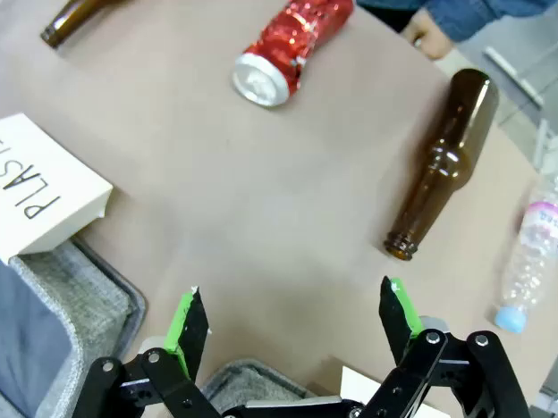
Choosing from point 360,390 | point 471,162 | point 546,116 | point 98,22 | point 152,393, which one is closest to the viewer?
point 152,393

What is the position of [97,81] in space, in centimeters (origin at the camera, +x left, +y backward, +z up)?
(16.6, -25.0, 11.7)

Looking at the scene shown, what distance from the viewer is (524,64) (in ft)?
3.938

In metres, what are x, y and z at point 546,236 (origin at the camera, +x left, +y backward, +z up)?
(-0.283, -0.261, -0.027)

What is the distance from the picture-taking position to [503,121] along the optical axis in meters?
1.301

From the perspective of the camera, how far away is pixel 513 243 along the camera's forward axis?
0.928 feet

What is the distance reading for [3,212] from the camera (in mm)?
144

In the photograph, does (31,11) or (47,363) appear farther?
(31,11)

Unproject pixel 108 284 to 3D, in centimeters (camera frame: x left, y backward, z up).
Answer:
(11.9, -20.2, -5.2)

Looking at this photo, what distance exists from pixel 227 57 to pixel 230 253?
0.170 metres

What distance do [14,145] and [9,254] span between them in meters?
0.102

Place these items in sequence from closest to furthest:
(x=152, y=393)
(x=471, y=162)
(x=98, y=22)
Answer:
(x=152, y=393) < (x=471, y=162) < (x=98, y=22)

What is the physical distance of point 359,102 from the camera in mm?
277

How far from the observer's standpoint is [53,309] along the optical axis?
134 mm

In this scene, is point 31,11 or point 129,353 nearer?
point 129,353

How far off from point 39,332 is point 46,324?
0.51 inches

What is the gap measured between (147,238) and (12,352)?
18.3 cm

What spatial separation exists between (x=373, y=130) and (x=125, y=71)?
229mm

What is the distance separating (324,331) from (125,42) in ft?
1.034

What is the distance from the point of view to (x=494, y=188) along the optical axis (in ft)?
0.940

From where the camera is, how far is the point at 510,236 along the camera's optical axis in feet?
0.929

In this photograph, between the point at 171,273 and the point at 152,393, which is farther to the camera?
the point at 171,273

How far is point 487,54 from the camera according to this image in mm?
1334
